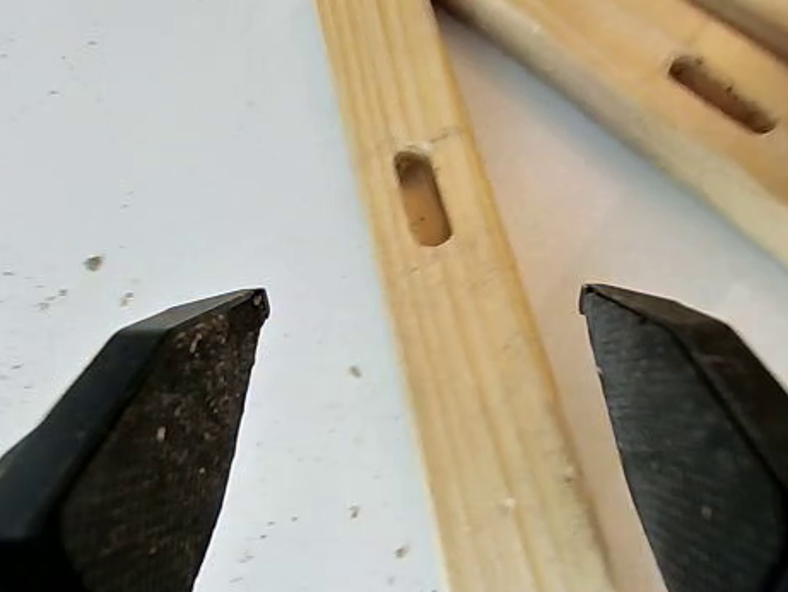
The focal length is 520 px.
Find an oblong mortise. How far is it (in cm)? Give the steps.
Position in the image: (691, 72)
Endpoints: (673, 59), (771, 130)
Apparent size = sqrt((771 - 673)^2 + (130 - 59)^2) = 121 px
Physical size: about 3.1 cm
Distance = focal length * physical size / apparent size = 520 * 3.1 / 121 = 13.3 cm
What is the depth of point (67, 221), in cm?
17.9
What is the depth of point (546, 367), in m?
0.122
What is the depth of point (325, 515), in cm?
13.8
